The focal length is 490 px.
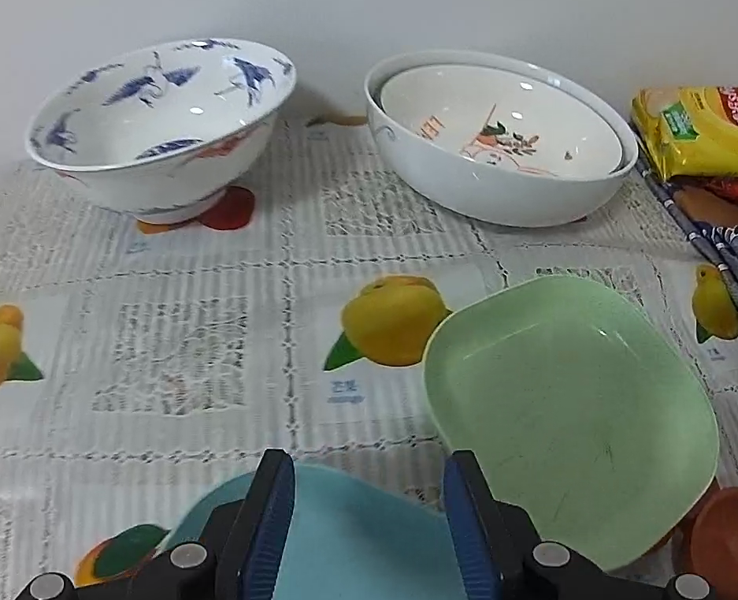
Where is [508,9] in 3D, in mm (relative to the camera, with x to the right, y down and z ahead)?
(119, -253, 353)

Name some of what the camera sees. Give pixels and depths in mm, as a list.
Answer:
- fruit-print tablecloth (188,345): 242 mm
- blue-patterned bowl (165,132): 340 mm

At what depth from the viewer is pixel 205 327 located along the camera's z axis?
250 millimetres

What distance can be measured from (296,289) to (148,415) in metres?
0.11

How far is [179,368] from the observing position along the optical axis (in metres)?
0.23

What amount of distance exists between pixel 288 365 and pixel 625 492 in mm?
182

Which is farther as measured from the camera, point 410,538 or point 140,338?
point 140,338

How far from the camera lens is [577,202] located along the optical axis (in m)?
0.27

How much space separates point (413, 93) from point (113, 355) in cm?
28.4

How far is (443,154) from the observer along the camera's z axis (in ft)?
0.84

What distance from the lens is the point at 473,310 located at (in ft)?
0.77

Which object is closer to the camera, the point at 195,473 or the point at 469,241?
the point at 195,473

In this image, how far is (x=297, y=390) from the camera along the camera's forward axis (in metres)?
0.23

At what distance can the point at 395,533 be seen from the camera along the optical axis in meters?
0.16

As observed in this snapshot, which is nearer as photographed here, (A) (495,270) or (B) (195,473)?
(B) (195,473)

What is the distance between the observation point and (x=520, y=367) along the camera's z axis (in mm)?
246

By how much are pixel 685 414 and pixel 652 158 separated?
10.32 inches

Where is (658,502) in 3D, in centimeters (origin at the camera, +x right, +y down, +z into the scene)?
(14.1, 9.5, 18.9)
